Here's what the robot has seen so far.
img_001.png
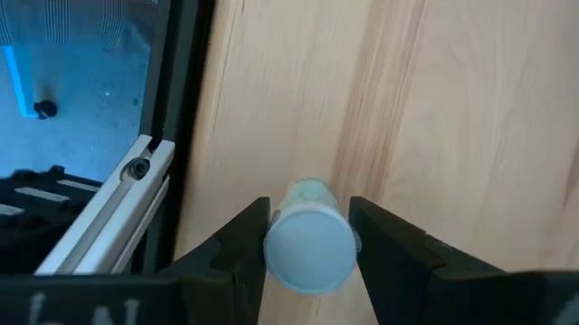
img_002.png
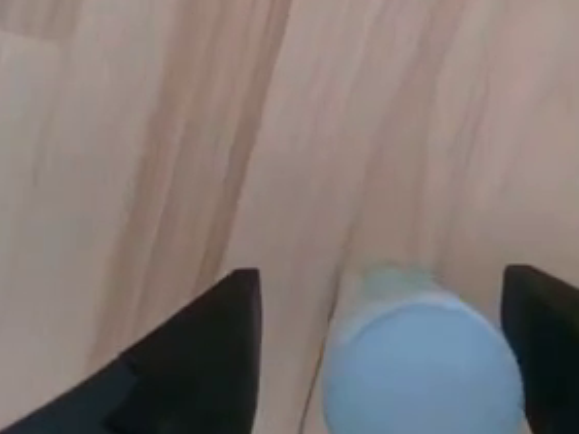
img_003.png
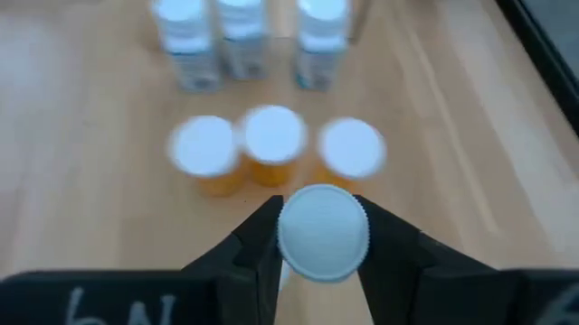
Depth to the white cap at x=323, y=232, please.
approximately 0.084 metres

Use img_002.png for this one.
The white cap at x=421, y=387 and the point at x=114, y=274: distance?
approximately 0.087 metres

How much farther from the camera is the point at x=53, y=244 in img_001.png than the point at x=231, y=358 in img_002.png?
0.140 metres

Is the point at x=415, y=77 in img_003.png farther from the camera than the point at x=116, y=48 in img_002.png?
yes

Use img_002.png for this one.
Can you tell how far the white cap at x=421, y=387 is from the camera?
approximately 0.087 metres

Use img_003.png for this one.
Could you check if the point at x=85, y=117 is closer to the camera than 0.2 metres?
no

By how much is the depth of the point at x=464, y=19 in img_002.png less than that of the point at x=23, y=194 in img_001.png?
0.121 metres

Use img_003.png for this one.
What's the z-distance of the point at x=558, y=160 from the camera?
approximately 0.338 metres

